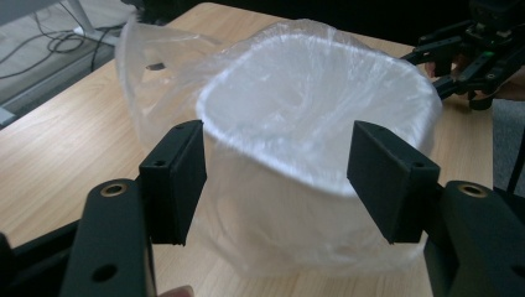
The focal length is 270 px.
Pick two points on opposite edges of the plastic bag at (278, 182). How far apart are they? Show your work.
True size ~ 21.6 cm
Edges: (278, 24), (278, 274)
Apparent size = 274 - 24 = 250 px
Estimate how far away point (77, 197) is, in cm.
30.2
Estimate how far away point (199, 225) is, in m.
0.276
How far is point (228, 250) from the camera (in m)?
0.260
